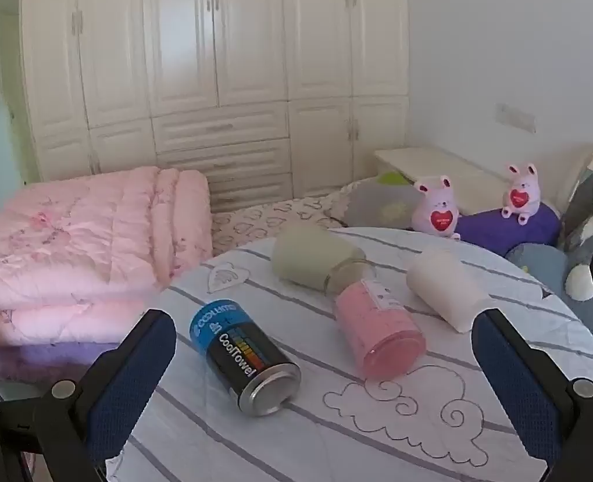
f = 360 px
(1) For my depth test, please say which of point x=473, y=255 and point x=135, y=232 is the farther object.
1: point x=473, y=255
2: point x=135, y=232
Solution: 2
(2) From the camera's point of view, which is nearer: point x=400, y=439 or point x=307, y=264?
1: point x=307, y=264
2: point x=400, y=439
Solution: 2
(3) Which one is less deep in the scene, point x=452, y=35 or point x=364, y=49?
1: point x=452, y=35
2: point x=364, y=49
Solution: 1
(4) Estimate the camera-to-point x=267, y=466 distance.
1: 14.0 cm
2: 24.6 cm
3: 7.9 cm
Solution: 2
